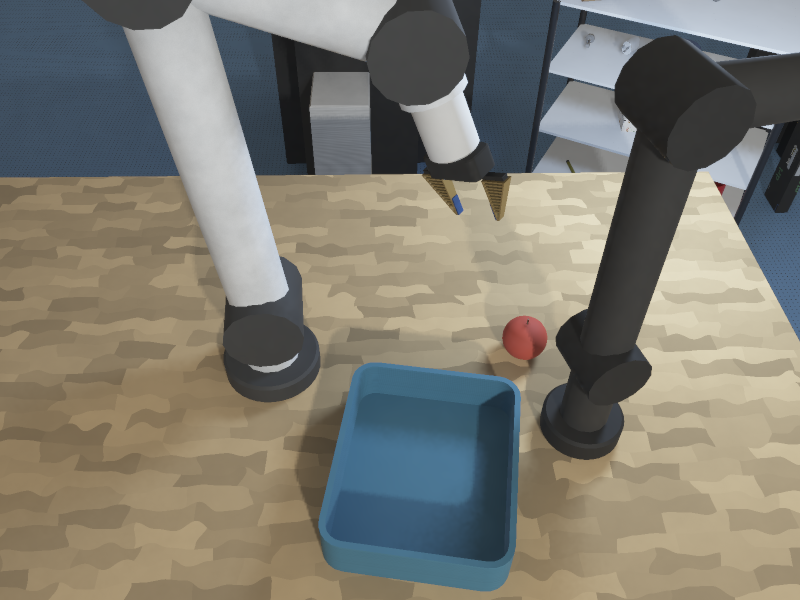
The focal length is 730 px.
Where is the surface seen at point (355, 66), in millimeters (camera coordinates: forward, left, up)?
(2168, 132, 692)

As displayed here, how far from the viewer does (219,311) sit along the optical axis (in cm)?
115.3

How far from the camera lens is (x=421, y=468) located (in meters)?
0.958

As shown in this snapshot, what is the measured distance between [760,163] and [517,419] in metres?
1.130

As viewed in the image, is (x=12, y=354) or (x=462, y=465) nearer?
(x=462, y=465)

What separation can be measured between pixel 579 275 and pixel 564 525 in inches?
17.99

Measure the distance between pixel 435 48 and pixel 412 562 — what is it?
554 mm

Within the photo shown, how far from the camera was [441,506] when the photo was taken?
36.23 inches

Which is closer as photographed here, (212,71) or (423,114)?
(212,71)

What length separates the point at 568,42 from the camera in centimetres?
191.3

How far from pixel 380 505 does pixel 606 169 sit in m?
1.475

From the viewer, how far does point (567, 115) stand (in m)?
1.983

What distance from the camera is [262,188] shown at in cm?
137.4

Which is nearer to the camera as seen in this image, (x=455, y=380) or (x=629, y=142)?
(x=455, y=380)

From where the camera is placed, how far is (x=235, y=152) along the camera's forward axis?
2.562ft

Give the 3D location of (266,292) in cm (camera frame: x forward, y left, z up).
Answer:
(92.0, 16.8, 0.9)

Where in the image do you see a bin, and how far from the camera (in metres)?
(425,478), 0.948 metres

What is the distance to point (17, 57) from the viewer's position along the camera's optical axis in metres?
3.221
